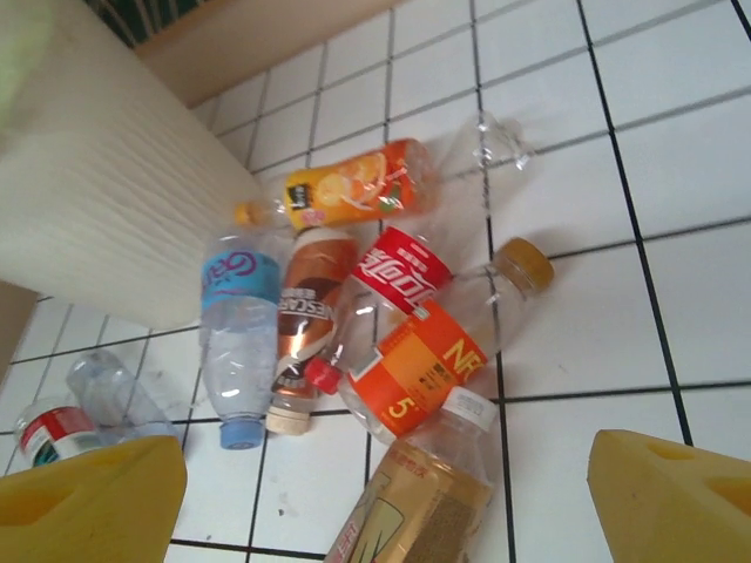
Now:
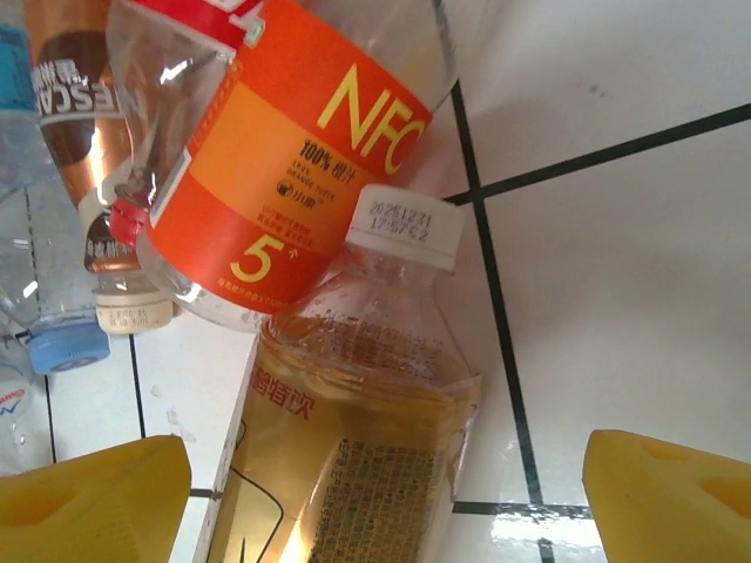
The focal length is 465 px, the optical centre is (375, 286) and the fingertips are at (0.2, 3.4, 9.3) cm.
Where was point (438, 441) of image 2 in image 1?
[475, 503]
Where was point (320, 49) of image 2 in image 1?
[450, 328]
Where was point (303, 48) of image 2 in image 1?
[443, 327]
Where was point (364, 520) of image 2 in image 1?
[438, 531]
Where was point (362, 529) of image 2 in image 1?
[436, 536]
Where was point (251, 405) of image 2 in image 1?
[395, 469]
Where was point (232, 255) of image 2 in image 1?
[391, 402]
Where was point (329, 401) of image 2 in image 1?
[435, 472]
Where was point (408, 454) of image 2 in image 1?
[462, 506]
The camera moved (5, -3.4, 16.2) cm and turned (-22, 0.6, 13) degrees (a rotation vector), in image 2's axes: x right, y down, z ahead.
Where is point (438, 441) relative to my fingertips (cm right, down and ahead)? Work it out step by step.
Match in image 1: (475, 503)
Lens distortion: small
With the camera's turn undone = (475, 503) rotated by (22, -0.6, -13) degrees = (485, 287)
Disparity in y = 287 - 441 = -154 px
Pixels from centre = 287 - 286 = 1 px
Depth = (focal length × move down - pixels from centre × move ahead) / disparity = (465 × (-3.4) - 1 × 16.2) / (-154) = (-1581 - 16.2) / (-154) = -1597.2 / (-154) = 10.4 cm
Right of the camera = (x - centre x) × depth / focal length = (438 - 375) × 10.4 / 465 = 1.4 cm
Down from the camera = (y - centre y) × depth / focal length = (441 - 286) × 10.4 / 465 = 3.5 cm
From the fingertips = (right, down, depth) - fingertips = (1.4, 3.5, 10.4) - (0.2, 3.4, 9.3) = (1.2, 0.1, 1.1) cm
Between the fingers? maybe
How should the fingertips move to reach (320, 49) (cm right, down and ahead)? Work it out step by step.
Match in image 1: (450, 328)
Lens distortion: small
With the camera's turn undone = (450, 328) rotated by (22, -0.6, -13) degrees = (435, 128)
Disparity in x = 435 - 320 = 115 px
Pixels from centre = 435 - 375 = 60 px
Depth = (focal length × move right - pixels from centre × move ahead) / disparity = (465 × 5 - 60 × 16.2) / 115 = (2325 - 972) / 115 = 1353 / 115 = 11.8 cm
Right of the camera = (x - centre x) × depth / focal length = (320 - 375) × 11.8 / 465 = -1.4 cm
Down from the camera = (y - centre y) × depth / focal length = (49 - 286) × 11.8 / 465 = -6.0 cm
From the fingertips = (right, down, depth) - fingertips = (-1.4, -6.0, 11.8) - (0.2, 3.4, 9.3) = (-1.6, -9.4, 2.5) cm
Between the fingers? no
